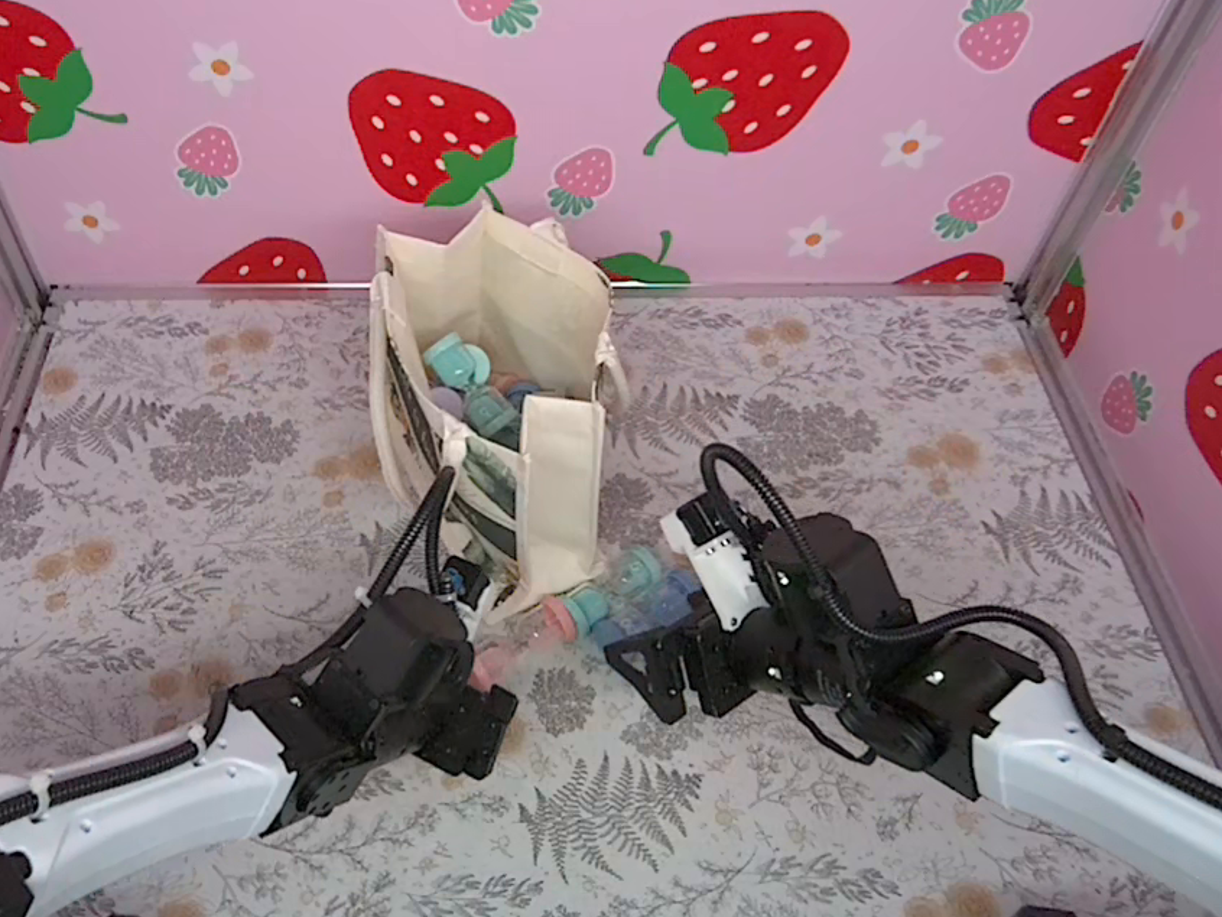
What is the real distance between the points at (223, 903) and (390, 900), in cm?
13.0
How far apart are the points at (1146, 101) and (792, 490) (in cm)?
51.7
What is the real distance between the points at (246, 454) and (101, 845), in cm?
62.4
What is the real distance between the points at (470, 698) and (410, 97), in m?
0.618
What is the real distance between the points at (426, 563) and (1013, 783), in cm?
38.9
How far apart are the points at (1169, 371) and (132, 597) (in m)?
1.027
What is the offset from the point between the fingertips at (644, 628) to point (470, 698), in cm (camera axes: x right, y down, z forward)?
-13.6, 3.7, -6.0
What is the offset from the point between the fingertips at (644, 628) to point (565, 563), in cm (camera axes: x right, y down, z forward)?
-4.9, -2.5, 16.2
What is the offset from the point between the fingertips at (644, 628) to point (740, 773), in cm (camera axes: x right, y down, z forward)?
9.0, 13.5, 6.2
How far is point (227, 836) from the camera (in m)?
0.577
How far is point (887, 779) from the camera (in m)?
0.880
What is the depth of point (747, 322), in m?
1.209
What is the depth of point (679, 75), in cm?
106.5
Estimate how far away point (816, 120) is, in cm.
110.1
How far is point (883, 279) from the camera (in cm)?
128.0
